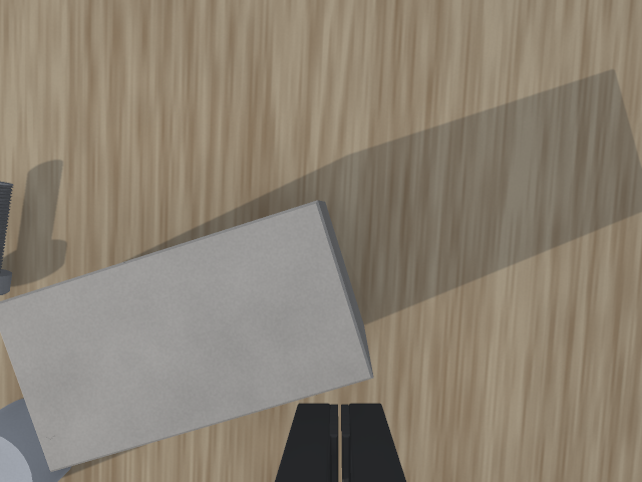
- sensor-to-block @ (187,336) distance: 13 cm
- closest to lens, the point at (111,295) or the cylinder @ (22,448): the point at (111,295)
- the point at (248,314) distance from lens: 13 cm
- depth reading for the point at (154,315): 13 cm
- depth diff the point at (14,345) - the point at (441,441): -6 cm
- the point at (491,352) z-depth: 19 cm
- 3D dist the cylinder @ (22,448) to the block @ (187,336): 9 cm
